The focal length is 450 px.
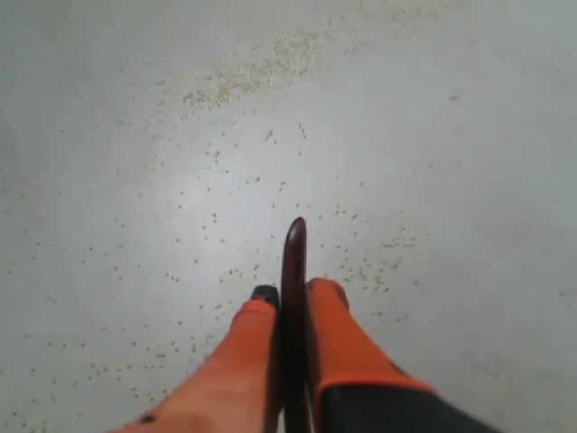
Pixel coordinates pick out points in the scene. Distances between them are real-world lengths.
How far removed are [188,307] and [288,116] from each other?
0.14 meters

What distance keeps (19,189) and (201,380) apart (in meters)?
0.28

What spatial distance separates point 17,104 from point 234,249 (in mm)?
235

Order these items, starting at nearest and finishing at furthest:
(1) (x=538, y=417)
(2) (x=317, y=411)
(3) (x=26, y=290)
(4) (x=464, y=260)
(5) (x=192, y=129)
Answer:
(2) (x=317, y=411) < (1) (x=538, y=417) < (4) (x=464, y=260) < (3) (x=26, y=290) < (5) (x=192, y=129)

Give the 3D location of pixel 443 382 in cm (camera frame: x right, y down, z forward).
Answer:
(6.6, 7.1, 19.6)

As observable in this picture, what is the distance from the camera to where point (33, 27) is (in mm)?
414

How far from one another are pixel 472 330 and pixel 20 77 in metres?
0.39

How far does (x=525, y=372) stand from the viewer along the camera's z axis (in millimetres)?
193

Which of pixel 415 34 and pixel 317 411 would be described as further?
pixel 415 34

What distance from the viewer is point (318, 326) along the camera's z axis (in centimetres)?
9.3

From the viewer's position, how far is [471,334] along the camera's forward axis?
0.20 metres

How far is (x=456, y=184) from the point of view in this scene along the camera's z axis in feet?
0.82

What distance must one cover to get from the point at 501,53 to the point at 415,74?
6.0cm

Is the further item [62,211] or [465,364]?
[62,211]

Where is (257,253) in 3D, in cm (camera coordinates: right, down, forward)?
(-1.7, 2.0, 24.5)

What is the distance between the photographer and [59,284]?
0.831 feet

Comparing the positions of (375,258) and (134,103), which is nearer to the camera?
(375,258)

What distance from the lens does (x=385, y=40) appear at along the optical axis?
1.083ft

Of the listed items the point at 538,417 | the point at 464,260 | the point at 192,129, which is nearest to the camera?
the point at 538,417

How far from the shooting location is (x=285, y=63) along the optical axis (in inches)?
13.10

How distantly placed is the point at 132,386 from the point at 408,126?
0.693 ft

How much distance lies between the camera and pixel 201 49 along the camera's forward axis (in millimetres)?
357

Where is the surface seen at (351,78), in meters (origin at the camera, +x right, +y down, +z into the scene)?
(0.044, -0.097, 0.312)
